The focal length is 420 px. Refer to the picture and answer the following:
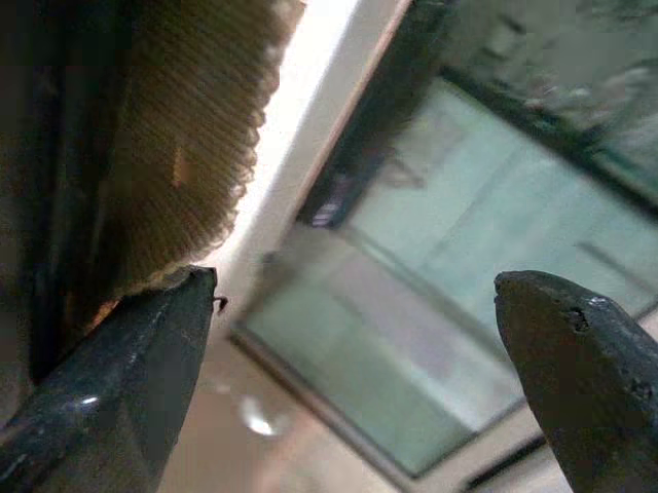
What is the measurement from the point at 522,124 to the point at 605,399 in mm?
836

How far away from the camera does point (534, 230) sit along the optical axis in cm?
82.6

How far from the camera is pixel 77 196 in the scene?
0.223 feet

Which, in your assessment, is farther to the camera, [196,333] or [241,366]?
[241,366]

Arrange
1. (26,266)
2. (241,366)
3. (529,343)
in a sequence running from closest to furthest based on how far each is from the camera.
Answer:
(26,266) < (529,343) < (241,366)

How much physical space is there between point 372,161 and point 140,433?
0.83 metres

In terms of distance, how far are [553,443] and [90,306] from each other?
0.09m

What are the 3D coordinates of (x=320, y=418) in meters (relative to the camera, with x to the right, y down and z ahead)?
(-0.022, 0.437, 1.027)

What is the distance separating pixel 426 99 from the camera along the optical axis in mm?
811

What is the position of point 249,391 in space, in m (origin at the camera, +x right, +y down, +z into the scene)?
(-0.190, 0.356, 0.987)

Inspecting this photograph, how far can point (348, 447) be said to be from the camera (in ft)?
3.33

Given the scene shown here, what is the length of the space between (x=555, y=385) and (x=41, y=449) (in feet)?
0.27

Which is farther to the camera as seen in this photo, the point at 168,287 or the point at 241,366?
the point at 241,366

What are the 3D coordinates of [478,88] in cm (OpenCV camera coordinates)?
(28.8, -29.7, 79.2)

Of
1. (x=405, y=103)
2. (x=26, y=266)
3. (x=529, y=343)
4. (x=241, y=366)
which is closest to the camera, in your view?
(x=26, y=266)

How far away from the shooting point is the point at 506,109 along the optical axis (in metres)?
0.79

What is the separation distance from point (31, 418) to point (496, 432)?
1.05 m

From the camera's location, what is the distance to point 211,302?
0.315 feet

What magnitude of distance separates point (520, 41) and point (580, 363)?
0.86m

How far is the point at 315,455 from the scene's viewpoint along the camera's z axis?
3.172 ft

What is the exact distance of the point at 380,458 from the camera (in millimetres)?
1031

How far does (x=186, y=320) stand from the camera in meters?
0.08
